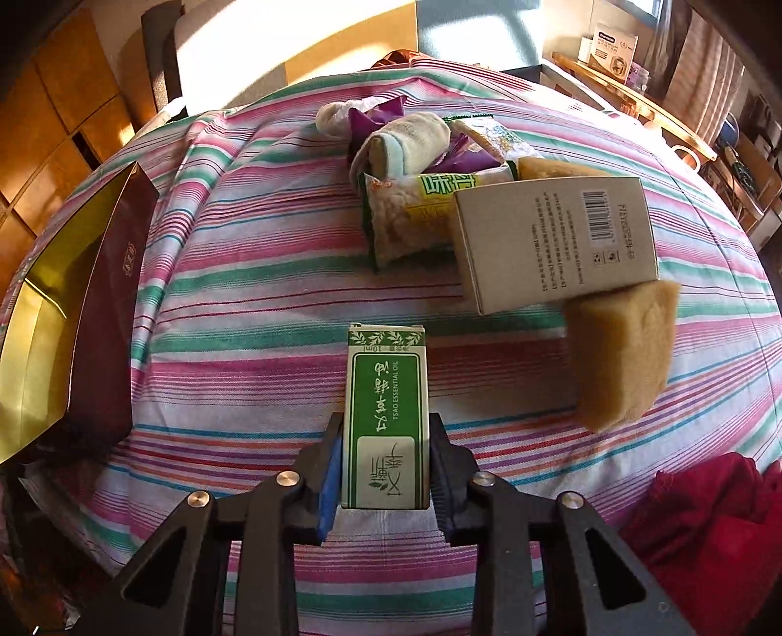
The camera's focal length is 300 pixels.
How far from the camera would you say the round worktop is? 0.161 metres
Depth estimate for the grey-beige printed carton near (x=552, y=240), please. 0.101 metres
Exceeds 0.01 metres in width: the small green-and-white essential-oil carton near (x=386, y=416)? yes
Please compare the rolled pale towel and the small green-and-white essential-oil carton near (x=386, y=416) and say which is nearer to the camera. the small green-and-white essential-oil carton
